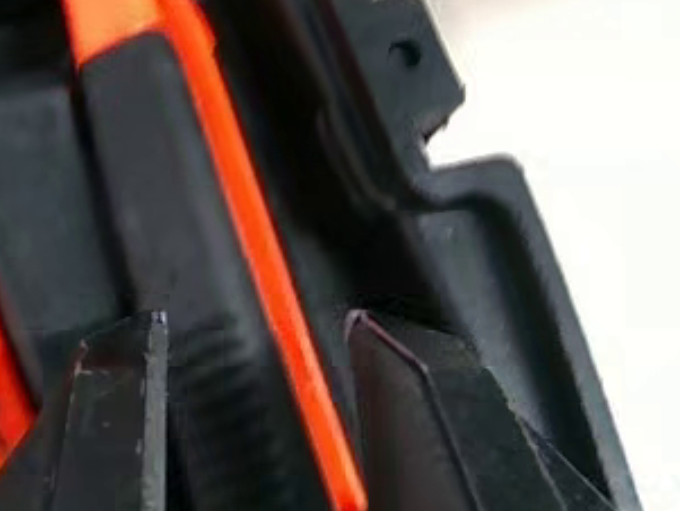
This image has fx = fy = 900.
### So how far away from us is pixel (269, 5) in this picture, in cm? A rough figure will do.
13

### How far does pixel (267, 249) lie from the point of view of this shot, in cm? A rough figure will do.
11

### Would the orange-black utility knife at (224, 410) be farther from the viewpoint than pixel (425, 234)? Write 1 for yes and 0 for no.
0

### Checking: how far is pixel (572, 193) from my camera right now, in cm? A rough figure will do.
15

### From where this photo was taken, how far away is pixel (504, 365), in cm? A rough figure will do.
12

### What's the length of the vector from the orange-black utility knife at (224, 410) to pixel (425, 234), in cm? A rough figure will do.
4

